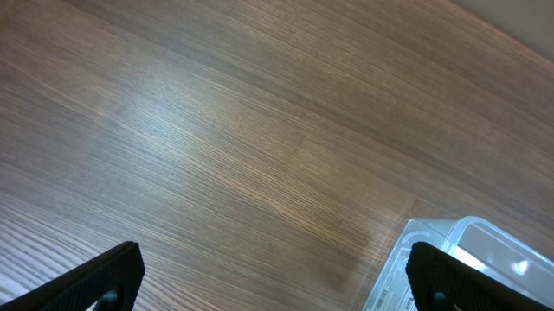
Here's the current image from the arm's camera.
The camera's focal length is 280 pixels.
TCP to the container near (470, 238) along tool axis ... 21 centimeters.
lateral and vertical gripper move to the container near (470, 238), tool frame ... 25 centimeters to the right / 18 centimeters down.
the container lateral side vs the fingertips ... Right.
